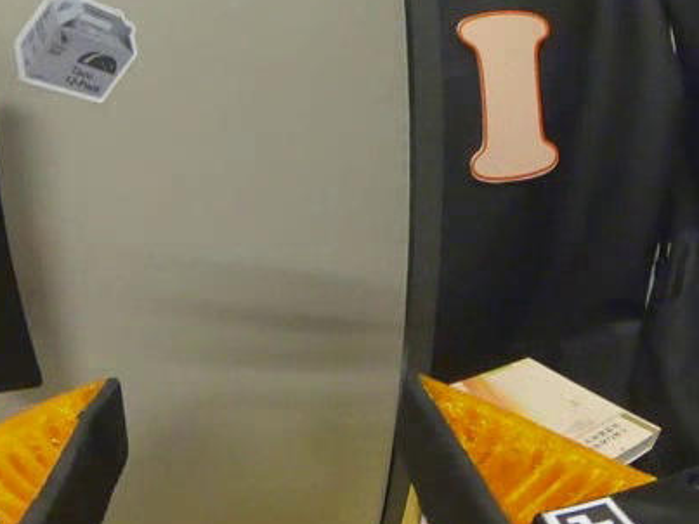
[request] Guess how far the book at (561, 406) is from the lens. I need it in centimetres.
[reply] 65.5 cm.
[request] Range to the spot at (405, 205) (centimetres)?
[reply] 27.9 cm.
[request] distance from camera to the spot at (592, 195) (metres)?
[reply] 0.900 m.
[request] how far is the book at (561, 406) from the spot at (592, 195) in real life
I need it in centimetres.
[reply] 44.1 cm.
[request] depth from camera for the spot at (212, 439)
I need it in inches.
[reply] 11.2 in.
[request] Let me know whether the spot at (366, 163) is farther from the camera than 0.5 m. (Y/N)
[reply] N.
